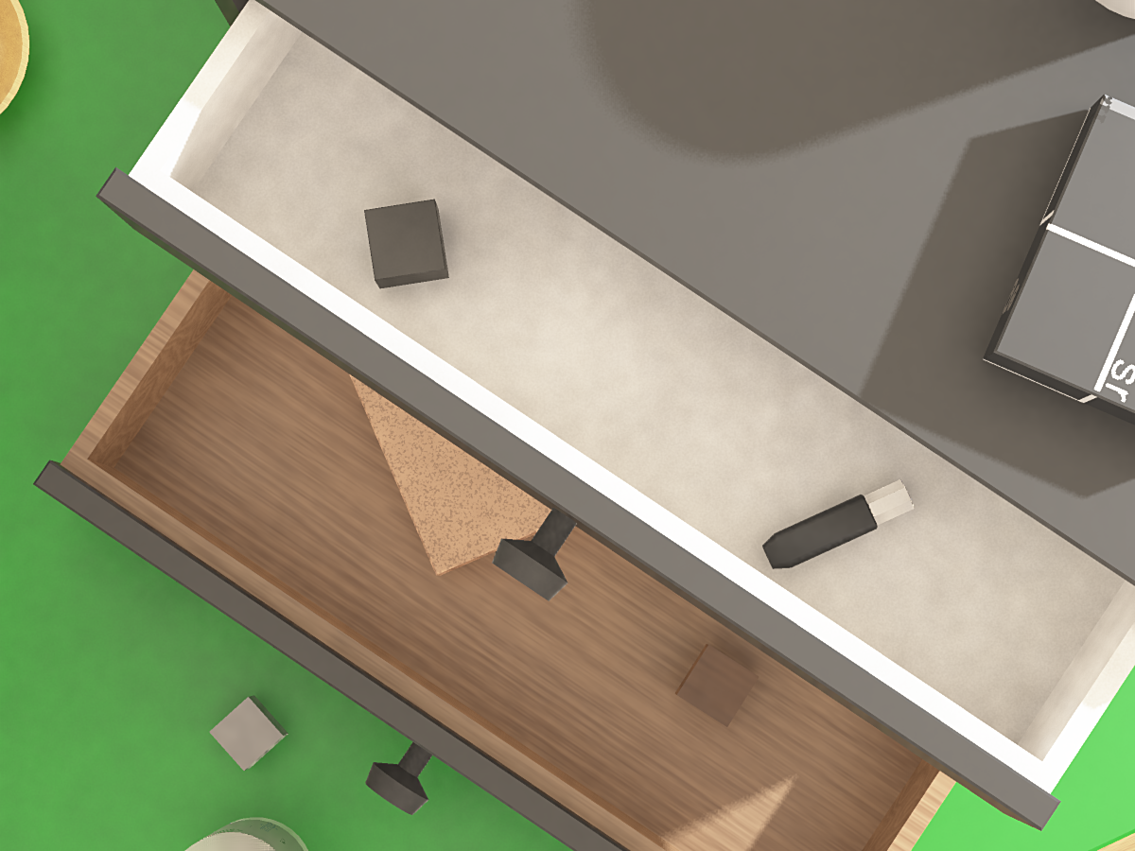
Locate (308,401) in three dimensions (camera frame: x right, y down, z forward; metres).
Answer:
(-0.113, -0.011, 1.206)

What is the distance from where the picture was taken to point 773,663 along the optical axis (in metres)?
1.20

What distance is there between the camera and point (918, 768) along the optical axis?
1187 mm

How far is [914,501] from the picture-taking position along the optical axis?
1.00 meters

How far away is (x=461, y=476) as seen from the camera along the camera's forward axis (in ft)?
3.85

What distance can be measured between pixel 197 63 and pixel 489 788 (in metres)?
0.35

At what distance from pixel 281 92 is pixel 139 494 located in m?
0.21

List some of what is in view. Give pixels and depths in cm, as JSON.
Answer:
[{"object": "plug", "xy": [836, 526], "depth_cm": 99.3}, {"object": "block", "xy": [249, 732], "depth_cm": 119.0}]

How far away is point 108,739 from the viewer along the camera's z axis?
1212 mm

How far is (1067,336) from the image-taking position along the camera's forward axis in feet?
2.91

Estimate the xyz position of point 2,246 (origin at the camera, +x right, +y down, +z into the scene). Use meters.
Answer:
(-0.251, -0.080, 1.227)

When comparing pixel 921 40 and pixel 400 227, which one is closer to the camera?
pixel 921 40

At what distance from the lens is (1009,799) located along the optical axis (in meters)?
0.92

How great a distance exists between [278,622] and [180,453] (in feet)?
0.40

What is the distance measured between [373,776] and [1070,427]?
37.1cm

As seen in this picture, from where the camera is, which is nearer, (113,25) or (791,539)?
(791,539)

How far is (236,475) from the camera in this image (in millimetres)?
1204
